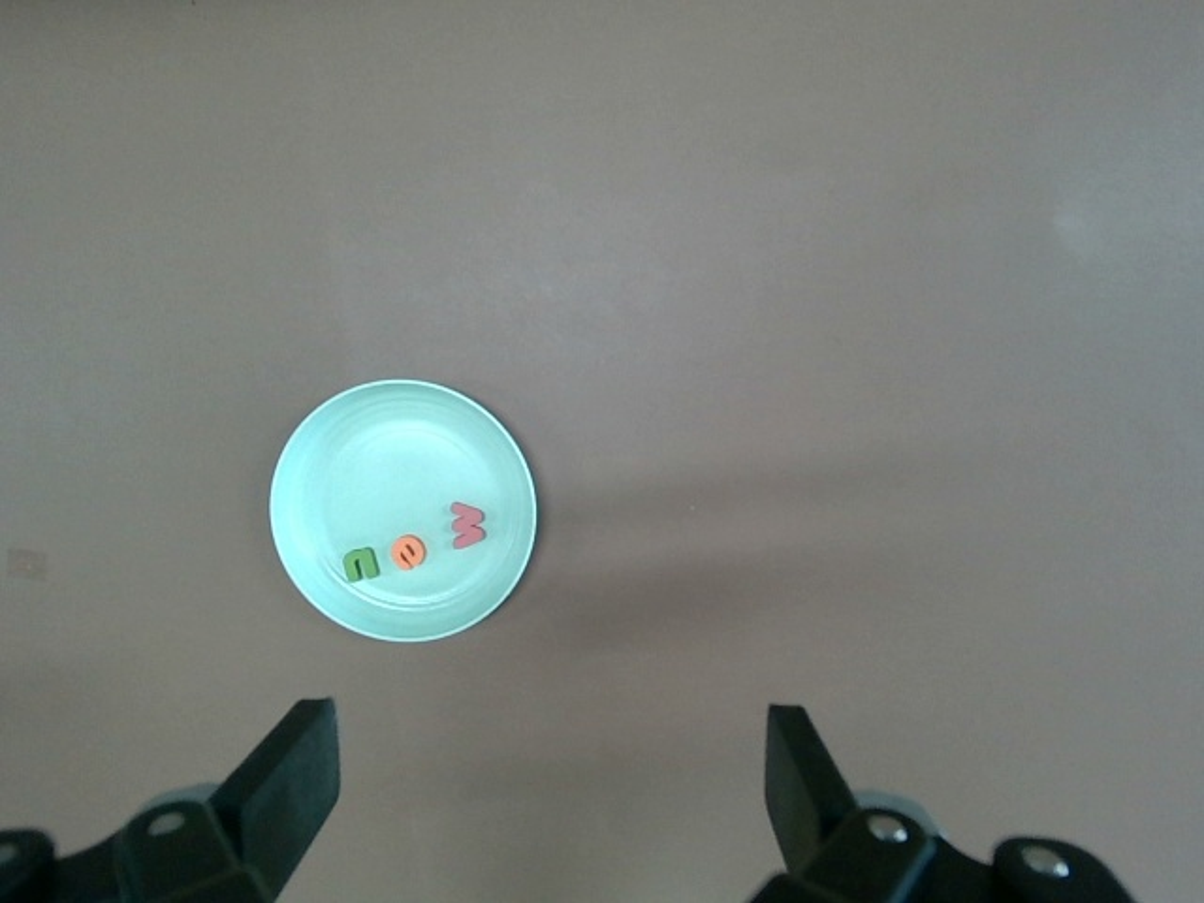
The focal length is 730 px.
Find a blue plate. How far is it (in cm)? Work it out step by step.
Pixel: (403, 490)
Edge pixels: (271, 510), (535, 510)
Apparent size = 535 - 271 = 264 px
True size ≈ 19.8 cm
Depth = focal length * true size / apparent size = 730 * 19.8 / 264 = 54.8 cm
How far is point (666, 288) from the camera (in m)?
0.549
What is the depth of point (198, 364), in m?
0.555
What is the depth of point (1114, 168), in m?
0.539
